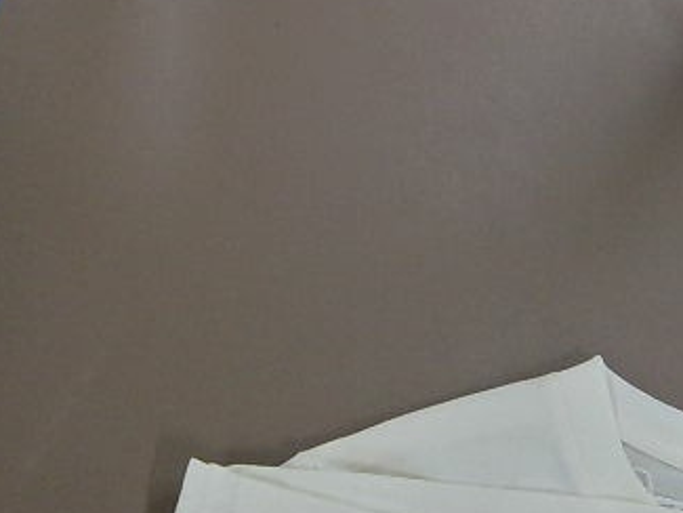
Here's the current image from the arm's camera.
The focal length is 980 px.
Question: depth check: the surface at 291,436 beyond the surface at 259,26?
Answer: no

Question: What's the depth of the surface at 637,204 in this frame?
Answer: 452 millimetres

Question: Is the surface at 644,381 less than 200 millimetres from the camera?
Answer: no

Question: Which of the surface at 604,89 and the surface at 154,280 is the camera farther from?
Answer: the surface at 604,89

